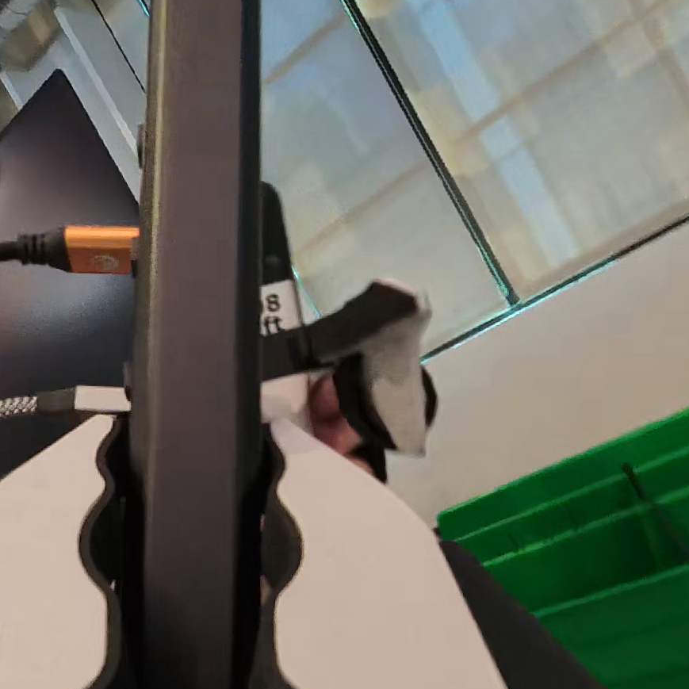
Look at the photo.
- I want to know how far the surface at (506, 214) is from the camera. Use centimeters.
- Close to 285.4 centimeters.
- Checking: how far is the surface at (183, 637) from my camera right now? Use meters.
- 0.097 meters or so.
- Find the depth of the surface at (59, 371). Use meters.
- It's 1.578 meters away.
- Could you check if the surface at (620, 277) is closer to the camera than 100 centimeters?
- No
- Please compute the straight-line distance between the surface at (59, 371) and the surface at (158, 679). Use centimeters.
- Roughly 165.8 centimeters.
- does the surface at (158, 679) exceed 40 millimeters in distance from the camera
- Yes
